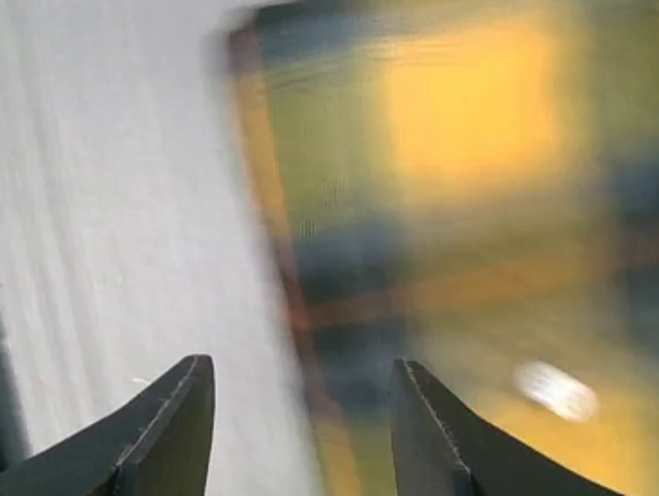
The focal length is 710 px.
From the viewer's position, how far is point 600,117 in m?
0.195

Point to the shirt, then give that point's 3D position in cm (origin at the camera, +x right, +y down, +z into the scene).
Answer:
[544,168], at (5.9, -2.2, 19.6)

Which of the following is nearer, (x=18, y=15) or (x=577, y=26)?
(x=577, y=26)

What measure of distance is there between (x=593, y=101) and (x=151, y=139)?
15.1cm

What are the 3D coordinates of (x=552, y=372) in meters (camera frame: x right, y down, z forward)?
(0.063, 0.035, 0.199)

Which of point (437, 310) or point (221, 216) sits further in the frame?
point (221, 216)

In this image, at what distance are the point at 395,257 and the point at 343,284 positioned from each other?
0.056 ft

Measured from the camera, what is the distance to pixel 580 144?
19.5 centimetres

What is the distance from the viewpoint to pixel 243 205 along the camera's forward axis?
0.257 m

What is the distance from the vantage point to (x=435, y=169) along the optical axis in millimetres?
199

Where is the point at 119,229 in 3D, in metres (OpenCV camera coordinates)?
(-0.080, -0.007, 0.265)

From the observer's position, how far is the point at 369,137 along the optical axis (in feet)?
0.661

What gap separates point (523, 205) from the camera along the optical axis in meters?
0.197

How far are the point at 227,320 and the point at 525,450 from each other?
18.1 centimetres

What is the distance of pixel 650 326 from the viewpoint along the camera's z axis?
19.5cm

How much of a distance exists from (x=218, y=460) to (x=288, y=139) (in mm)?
136

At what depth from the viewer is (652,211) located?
7.61 inches
